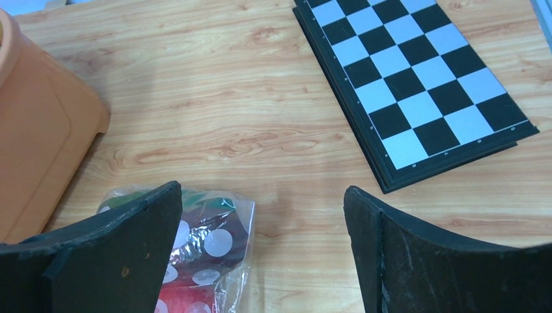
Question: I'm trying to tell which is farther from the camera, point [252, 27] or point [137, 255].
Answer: Point [252, 27].

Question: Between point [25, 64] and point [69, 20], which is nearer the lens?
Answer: Point [25, 64].

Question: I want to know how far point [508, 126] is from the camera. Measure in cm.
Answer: 28.6 centimeters.

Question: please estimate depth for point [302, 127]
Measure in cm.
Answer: 37.2 centimeters.

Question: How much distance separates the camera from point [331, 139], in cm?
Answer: 35.8 centimeters.

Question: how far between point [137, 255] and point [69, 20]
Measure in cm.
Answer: 64.2 centimeters.

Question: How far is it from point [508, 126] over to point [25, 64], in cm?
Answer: 51.5 centimeters.

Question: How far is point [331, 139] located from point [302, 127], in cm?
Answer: 4.2 centimeters.

